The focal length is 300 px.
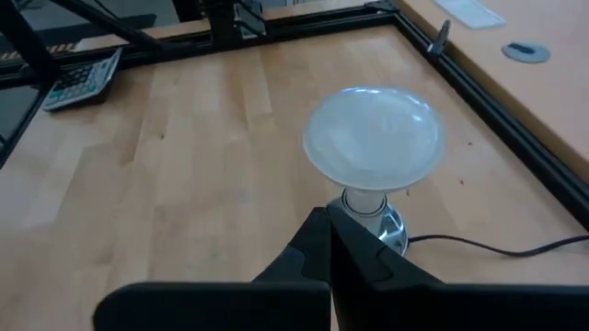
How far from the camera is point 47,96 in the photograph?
55.9cm

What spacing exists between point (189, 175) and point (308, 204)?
169 mm

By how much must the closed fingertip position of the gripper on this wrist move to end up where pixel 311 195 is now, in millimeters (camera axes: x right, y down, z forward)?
(6, 16, 261)

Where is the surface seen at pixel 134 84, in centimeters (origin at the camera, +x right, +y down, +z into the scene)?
(-30.8, -15.8, 56.5)

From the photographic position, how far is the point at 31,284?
0.321 m

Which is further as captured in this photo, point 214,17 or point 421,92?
point 214,17

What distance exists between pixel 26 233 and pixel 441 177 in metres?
0.515

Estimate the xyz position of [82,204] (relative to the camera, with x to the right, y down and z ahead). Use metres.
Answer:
(-0.280, 0.048, 0.388)

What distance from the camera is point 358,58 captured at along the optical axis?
1.849ft

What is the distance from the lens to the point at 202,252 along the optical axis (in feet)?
1.085

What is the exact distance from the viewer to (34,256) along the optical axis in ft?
1.124

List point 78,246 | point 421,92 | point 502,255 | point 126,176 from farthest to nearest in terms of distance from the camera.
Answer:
1. point 421,92
2. point 126,176
3. point 78,246
4. point 502,255

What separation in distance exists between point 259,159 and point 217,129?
0.097 m

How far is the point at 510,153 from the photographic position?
0.388m

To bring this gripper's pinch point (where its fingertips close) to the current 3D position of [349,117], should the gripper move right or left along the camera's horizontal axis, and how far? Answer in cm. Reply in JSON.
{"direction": "right", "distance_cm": 2.3}

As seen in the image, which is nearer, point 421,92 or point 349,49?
point 421,92

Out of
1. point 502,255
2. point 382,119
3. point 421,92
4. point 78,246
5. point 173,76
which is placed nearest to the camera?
point 382,119

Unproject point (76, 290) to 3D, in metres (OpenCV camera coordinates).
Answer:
(-0.233, 0.129, 0.313)

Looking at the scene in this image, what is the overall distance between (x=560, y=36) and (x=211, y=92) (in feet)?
2.142

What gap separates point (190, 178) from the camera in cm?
40.2

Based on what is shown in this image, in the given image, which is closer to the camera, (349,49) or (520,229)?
(520,229)

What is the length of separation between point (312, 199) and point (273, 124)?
0.149 metres

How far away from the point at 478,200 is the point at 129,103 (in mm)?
557

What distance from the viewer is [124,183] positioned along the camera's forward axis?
0.405 meters

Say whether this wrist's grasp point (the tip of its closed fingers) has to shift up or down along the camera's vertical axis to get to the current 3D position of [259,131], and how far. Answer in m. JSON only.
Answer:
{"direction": "up", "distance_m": 0.073}

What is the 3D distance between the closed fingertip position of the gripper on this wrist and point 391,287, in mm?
55

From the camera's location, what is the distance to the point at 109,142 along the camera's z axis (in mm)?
462
